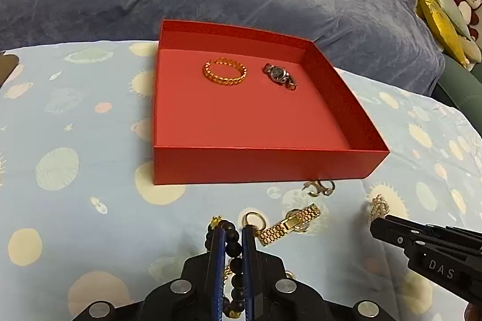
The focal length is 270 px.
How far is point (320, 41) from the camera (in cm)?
81.0
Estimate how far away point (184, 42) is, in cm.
35.1
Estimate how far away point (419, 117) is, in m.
0.45
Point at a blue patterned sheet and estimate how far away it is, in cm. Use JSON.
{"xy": [50, 217], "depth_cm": 17.9}
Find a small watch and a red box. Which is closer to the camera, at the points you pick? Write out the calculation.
Small watch: pixel (277, 75), depth ≈ 35.9 cm
Red box: pixel (251, 131), depth ≈ 29.2 cm
Comparison: 29.2 < 35.9
Answer: red box
